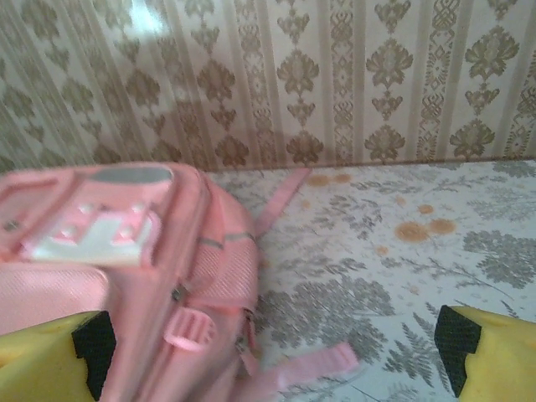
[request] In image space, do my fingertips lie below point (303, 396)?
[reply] No.
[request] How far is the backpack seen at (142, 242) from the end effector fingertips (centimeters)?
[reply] It's 23.8 cm.
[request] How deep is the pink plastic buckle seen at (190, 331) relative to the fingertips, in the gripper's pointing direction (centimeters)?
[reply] Roughly 12.5 cm ahead of the tips.
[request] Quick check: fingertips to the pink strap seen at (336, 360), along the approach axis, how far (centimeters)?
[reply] Roughly 14.2 cm.
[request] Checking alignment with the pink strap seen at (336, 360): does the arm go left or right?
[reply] Hmm, right.
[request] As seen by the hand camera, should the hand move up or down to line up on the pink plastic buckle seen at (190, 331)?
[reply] Down, toward the pink plastic buckle seen at (190, 331).
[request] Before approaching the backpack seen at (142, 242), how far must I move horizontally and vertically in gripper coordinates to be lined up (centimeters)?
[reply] You'd move 11.7 cm left and 9.0 cm down.
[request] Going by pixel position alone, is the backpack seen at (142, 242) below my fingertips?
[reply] No.
